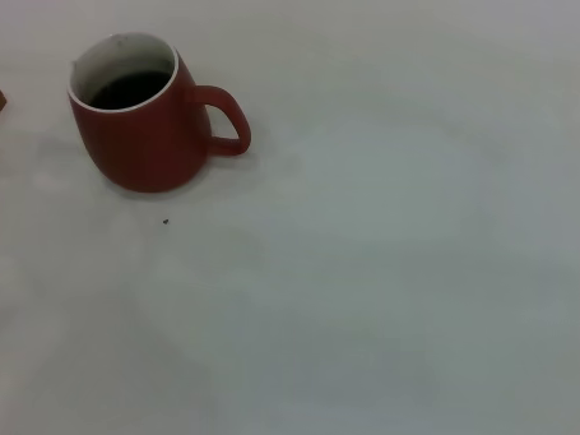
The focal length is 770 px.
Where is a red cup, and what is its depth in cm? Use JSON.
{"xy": [142, 134], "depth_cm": 54.4}
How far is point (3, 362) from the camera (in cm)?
53.7
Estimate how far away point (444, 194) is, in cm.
59.7
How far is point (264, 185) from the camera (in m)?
0.608
